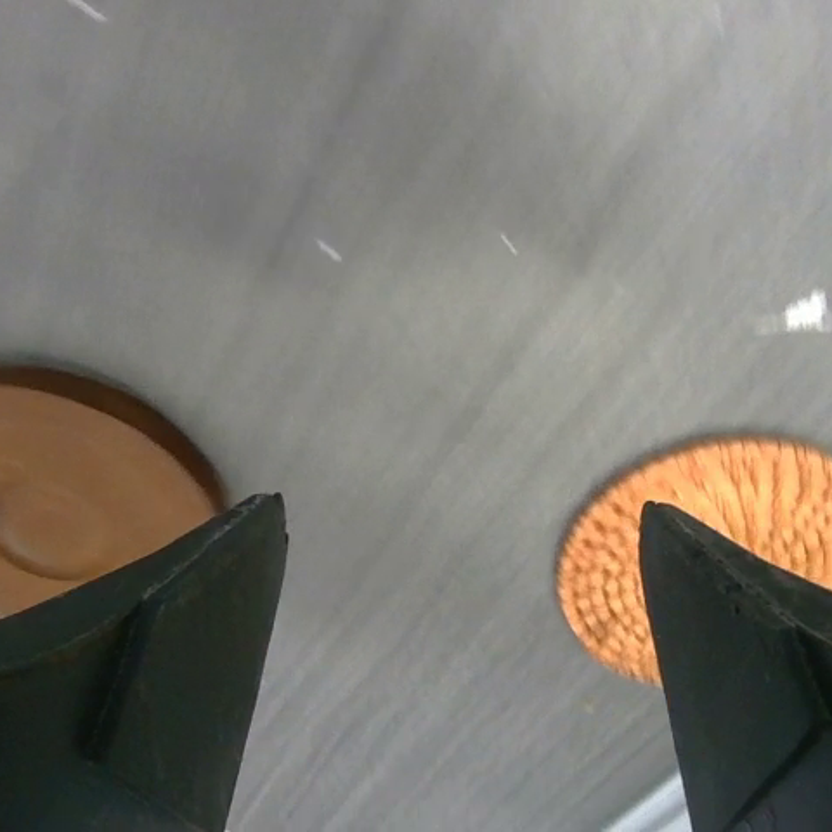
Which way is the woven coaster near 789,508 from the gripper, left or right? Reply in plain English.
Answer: Going by the photo, right.
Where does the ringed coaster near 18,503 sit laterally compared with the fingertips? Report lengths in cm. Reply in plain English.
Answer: Something like 13.5 centimeters to the left.
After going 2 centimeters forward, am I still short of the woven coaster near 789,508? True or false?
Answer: true
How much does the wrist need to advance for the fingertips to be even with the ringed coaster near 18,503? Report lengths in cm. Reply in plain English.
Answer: The ringed coaster near 18,503 is 4.3 centimeters ahead.
